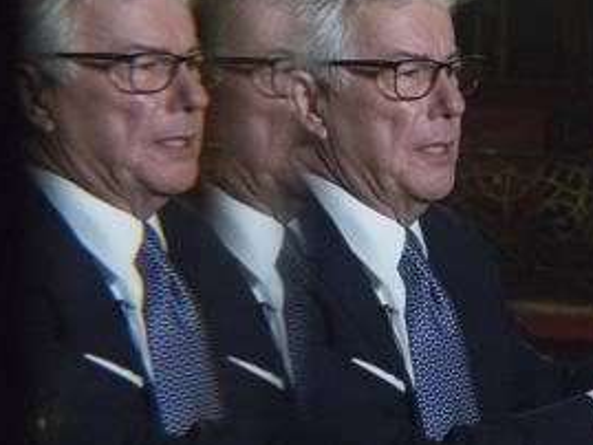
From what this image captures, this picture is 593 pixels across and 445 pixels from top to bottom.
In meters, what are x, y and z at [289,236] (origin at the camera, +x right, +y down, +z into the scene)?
(-0.01, 0.01, 1.61)

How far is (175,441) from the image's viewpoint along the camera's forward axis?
4.71 feet

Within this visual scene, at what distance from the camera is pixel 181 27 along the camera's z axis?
1333mm

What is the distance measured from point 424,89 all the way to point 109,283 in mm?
453

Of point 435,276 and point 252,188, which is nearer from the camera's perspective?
point 252,188

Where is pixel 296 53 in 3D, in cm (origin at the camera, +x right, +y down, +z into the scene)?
(0, -14, 156)

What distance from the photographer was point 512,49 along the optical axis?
9.21m

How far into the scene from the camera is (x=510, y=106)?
921cm

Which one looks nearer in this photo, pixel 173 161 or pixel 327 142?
pixel 173 161

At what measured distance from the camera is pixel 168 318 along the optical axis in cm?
143

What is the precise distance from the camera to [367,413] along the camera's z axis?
5.42 ft

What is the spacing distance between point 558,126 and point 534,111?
208 mm

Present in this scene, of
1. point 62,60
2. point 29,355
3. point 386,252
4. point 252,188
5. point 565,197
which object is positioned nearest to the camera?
point 29,355

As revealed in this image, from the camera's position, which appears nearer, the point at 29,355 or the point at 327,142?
the point at 29,355

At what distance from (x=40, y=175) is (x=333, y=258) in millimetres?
463

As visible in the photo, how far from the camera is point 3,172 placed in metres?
0.84

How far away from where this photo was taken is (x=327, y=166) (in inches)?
68.1

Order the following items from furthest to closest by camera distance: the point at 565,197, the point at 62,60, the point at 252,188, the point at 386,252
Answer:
the point at 565,197 > the point at 386,252 > the point at 252,188 > the point at 62,60

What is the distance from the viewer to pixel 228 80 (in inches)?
54.5

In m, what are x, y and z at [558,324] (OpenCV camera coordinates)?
(1.05, 0.41, 7.54)

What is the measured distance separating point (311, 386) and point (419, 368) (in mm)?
181

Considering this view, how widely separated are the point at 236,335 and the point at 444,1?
1.41 ft

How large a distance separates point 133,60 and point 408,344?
584 mm
